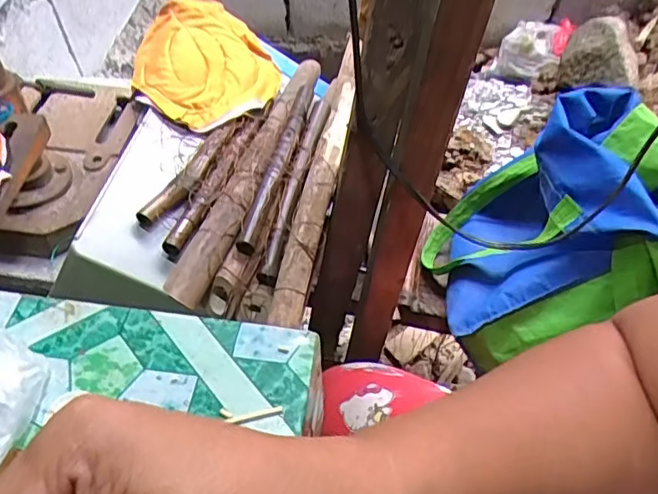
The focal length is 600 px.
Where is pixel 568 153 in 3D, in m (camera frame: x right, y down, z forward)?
(0.277, -0.108, 0.691)

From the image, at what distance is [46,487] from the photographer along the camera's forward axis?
14.3cm

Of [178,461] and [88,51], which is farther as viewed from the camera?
[88,51]

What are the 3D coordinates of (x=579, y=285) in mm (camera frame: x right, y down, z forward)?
(287, 44, 683)

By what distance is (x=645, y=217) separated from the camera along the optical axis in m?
0.629

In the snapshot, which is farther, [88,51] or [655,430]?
[88,51]

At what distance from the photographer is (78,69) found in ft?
3.604

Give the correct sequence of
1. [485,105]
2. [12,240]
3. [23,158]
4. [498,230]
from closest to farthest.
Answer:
1. [23,158]
2. [12,240]
3. [498,230]
4. [485,105]

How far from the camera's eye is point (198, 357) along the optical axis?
1.250ft

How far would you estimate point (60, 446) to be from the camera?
0.146 meters

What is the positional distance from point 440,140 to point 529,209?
12.74 inches

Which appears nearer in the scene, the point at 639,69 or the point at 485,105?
the point at 639,69

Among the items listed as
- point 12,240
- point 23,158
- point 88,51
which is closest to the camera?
point 23,158

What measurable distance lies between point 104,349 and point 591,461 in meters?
0.291

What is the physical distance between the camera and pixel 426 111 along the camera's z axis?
1.652 feet

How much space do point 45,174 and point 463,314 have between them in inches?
21.16

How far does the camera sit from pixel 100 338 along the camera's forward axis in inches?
15.42

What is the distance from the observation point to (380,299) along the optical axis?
0.707 meters

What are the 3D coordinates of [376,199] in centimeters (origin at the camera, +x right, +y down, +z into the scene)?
(4.8, -4.9, 60.4)

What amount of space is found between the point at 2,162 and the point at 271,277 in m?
0.268

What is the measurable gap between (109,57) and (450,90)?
3.074ft

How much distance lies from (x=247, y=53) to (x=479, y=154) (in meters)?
0.697

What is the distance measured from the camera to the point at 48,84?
27.26 inches
